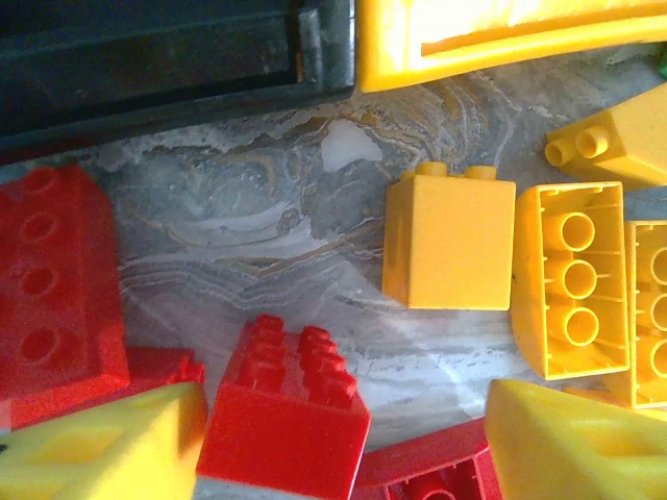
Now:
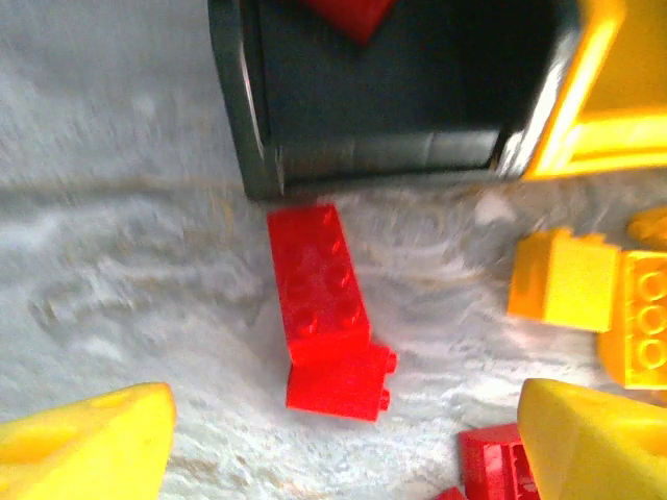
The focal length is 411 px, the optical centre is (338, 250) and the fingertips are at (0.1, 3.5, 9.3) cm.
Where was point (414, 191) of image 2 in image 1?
[221, 132]
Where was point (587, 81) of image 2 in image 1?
out of view
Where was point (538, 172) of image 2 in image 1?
[378, 78]
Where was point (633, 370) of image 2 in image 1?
[555, 353]
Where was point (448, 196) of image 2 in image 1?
[278, 134]
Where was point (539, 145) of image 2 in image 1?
[360, 31]
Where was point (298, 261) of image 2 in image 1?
out of view
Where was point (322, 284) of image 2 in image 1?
[8, 299]
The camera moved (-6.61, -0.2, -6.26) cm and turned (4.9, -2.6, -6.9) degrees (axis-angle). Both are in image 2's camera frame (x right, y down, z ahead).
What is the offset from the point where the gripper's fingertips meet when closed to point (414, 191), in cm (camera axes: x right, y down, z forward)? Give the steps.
Match in image 1: (221, 132)
Lens distortion: small
With the camera's turn undone = (221, 132) rotated by (-4.9, 2.6, 6.9) degrees = (256, 159)
Parallax in x = 256 − 414 = -158 px
Pixels from centre = 256 − 338 = -82 px
Depth = (focal length × move right − pixels from centre × move ahead) ÷ parallax = (411 × (-6.61) − (-82) × (-6.26)) ÷ (-158) = (-2716.71 − 513.32) ÷ (-158) = -3230.03 ÷ (-158) = 20.4 cm
Right of the camera = (x − centre x) × depth ÷ focal length = (414 − 338) × 20.4 ÷ 411 = 3.8 cm
Down from the camera = (y − centre y) × depth ÷ focal length = (191 − 250) × 20.4 ÷ 411 = -2.9 cm
Offset = (right, down, depth) − fingertips = (3.8, -2.9, 20.4) − (0.1, 3.5, 9.3) = (3.7, -6.4, 11.1) cm
Would the fingertips close on that exact spot? no
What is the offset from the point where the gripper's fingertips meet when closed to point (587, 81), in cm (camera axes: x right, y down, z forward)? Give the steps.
Match in image 1: out of view, so can't triangulate
Estimated depth ≈ 14.8 cm
Right of the camera ≈ 9.1 cm
Down from the camera ≈ -6.2 cm
Offset = (right, down, depth) − fingertips = (9.1, -6.2, 14.8) − (0.1, 3.5, 9.3) = (9.0, -9.7, 5.5) cm
Would the fingertips close on that exact spot? no
